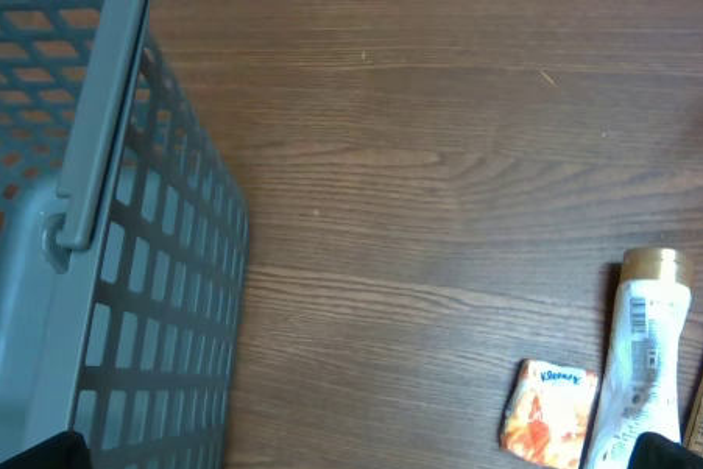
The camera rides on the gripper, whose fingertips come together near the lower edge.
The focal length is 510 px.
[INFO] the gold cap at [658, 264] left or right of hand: right
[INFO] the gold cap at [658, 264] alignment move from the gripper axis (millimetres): 221 right and 75 down
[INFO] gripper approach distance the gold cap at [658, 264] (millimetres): 260
